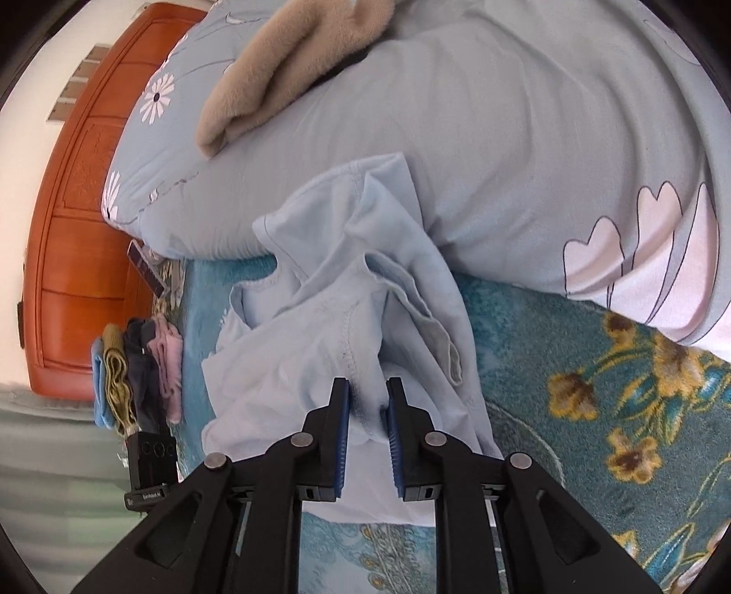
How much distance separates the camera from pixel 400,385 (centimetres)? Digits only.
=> 10.9
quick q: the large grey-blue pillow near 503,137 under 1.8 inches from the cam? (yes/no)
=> no
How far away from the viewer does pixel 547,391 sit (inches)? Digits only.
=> 5.2
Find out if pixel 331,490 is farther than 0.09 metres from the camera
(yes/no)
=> no
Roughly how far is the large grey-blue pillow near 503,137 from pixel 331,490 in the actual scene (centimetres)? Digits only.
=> 16.7
